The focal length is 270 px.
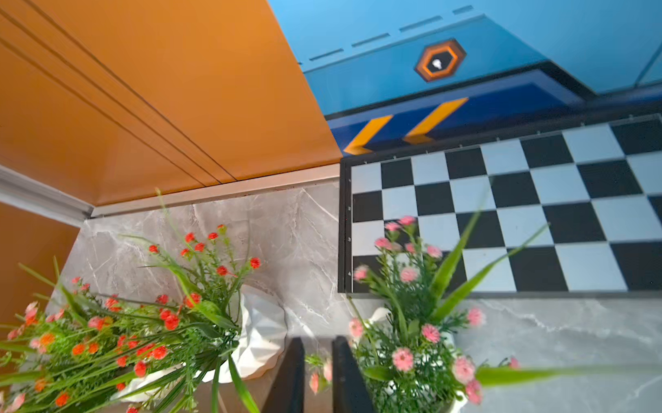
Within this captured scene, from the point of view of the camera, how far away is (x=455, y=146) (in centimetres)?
31.0

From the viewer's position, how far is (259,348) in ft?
0.902

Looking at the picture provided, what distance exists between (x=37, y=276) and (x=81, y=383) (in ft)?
1.582

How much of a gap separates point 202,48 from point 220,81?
1.54 inches

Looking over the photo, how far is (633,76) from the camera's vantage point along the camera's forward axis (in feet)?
0.950

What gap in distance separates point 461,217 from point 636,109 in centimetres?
18.1

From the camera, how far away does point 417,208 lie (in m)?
0.297

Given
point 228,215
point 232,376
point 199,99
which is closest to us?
point 232,376

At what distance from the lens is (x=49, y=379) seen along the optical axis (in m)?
0.212

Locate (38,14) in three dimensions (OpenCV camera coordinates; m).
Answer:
(-0.270, -0.165, 0.231)

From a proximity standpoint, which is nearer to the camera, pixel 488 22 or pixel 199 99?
pixel 488 22

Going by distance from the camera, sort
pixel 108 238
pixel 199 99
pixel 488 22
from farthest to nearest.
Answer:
1. pixel 108 238
2. pixel 199 99
3. pixel 488 22

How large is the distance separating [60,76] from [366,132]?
365 mm

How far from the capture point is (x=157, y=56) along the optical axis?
269 millimetres

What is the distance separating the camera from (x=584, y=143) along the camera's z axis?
0.270 meters

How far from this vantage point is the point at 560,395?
23.9cm

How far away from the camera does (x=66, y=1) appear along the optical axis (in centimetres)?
22.2

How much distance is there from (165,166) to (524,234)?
496mm

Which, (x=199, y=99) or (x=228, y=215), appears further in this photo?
(x=228, y=215)

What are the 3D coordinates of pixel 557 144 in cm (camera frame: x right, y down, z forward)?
(22.0, -5.7, 27.8)

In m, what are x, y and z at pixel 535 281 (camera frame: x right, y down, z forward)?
(0.170, 0.058, 0.241)

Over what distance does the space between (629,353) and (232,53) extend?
0.422m

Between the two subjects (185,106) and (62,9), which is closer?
(62,9)
